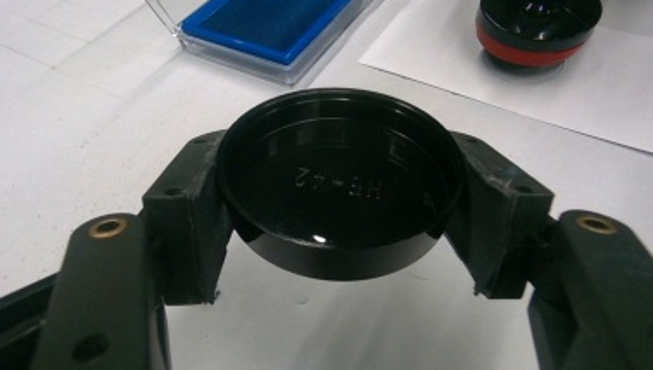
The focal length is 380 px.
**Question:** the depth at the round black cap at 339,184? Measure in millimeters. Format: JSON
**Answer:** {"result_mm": 102}

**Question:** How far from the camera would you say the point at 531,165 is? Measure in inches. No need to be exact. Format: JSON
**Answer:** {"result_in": 6}

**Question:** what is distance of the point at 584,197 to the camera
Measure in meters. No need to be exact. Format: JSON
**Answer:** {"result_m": 0.15}

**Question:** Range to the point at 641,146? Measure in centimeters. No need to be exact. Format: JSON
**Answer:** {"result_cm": 16}

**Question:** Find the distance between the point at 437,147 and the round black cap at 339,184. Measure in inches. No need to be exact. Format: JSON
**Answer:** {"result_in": 1}

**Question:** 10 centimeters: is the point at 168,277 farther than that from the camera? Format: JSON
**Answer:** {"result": false}

